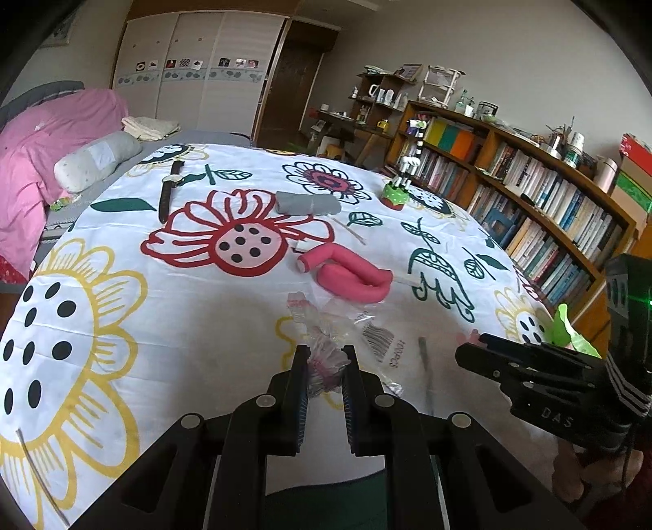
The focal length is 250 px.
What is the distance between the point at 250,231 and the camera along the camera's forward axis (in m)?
0.240

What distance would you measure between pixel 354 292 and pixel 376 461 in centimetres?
12.9

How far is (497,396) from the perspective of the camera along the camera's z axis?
0.601ft

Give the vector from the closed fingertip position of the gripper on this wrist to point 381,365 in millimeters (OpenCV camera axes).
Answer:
(40, 23, 46)

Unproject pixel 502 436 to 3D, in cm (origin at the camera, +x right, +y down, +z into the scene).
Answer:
(15.4, 13.1, 15.2)

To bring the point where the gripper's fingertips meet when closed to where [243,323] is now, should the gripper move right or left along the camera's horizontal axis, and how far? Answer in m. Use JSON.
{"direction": "left", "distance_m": 0.058}

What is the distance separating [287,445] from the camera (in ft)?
0.205

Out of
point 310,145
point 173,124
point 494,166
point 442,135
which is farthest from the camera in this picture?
point 310,145

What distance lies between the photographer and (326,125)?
2385 millimetres

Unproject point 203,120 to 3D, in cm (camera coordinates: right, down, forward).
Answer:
(-162.2, -219.0, 245.9)

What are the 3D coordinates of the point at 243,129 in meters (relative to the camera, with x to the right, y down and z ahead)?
(-1.135, -2.108, 2.750)

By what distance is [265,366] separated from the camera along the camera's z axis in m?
0.151

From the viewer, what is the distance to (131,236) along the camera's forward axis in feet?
0.614

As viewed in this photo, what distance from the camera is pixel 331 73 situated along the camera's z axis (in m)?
3.141

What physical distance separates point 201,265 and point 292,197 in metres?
0.137

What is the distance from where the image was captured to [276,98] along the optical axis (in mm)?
3709

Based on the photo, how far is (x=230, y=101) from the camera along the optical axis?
7.936ft

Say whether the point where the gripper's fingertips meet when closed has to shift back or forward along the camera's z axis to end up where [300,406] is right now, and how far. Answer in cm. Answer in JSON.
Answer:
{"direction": "back", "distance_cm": 5.4}

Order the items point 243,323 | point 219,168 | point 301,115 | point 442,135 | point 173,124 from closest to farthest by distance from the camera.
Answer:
point 243,323, point 219,168, point 442,135, point 173,124, point 301,115

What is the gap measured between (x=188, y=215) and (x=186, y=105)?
11.390ft

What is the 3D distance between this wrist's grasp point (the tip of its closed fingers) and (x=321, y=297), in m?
0.082

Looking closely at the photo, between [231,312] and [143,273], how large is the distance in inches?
3.41

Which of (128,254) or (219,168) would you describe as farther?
(219,168)

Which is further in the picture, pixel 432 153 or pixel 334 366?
pixel 432 153

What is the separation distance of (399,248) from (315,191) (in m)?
0.150

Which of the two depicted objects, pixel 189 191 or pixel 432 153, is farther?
pixel 432 153

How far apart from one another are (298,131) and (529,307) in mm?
4744
